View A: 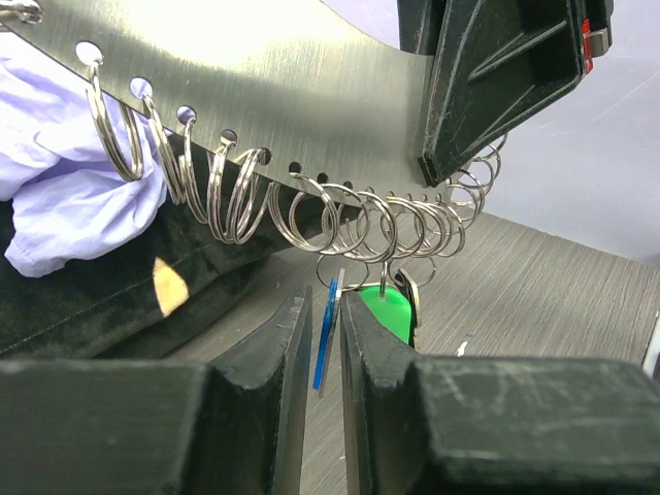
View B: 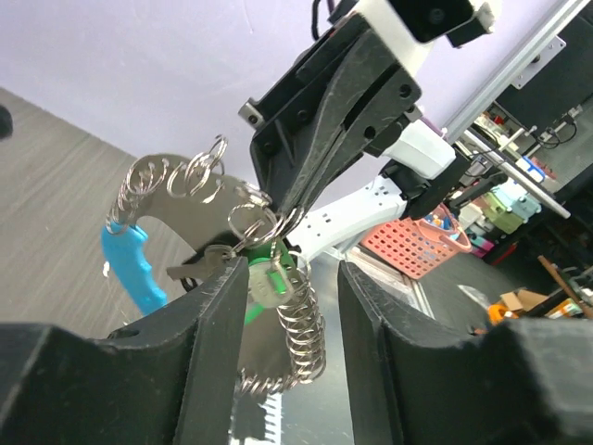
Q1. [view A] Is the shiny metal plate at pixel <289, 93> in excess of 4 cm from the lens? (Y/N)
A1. Y

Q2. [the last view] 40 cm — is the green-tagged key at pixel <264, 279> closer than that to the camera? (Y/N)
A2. Y

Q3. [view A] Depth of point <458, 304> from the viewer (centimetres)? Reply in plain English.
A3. Approximately 49.7 cm.

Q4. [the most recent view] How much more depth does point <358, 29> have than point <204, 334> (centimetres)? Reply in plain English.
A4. Roughly 12.9 cm.

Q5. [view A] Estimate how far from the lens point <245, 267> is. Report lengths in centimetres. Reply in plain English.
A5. Roughly 47.1 cm.

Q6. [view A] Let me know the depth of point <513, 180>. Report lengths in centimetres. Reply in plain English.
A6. Point <513, 180> sits about 65.5 cm away.

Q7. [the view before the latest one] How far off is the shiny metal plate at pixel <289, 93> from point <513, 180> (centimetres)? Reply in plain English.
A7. Best guess: 64.1 cm.

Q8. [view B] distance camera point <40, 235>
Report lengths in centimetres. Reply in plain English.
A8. Close to 47.0 cm.

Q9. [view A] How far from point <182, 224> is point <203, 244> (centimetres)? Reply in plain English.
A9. 3.1 cm or so.

